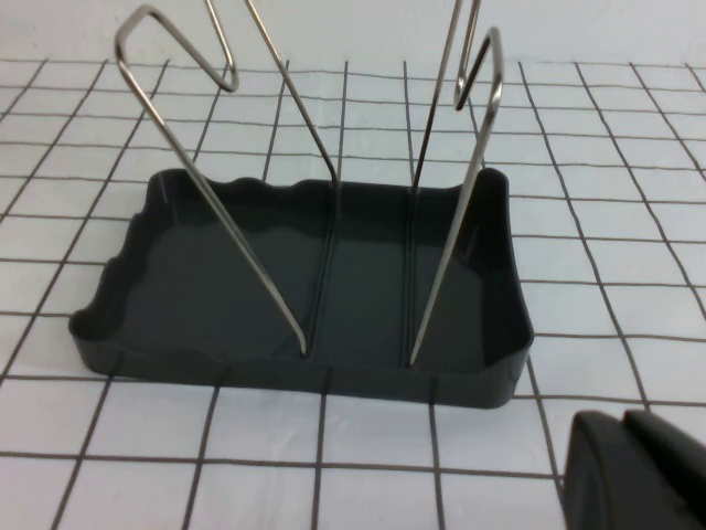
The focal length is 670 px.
Query: Would you say the point at (587, 150) or the point at (203, 300) is farther from the camera?
Result: The point at (587, 150).
Query: Range to the rack located at (330, 320)? [cm]
Result: About 34 cm.
Query: Quick one: depth of the point at (513, 318)? [cm]
Result: About 33 cm.
Query: How much deeper does the point at (41, 46) sit in the image than the point at (548, 319)? [cm]
Result: About 18 cm.
Query: Please report the distance between the lens and the point at (606, 162). [cm]
Result: About 47 cm.
Query: Could you estimate how far the point at (374, 449) is from the camera? [cm]
Result: About 29 cm.
Query: Length of the straight line joining the rack located at (330, 320) and the point at (41, 46)? [cm]
Result: About 37 cm.
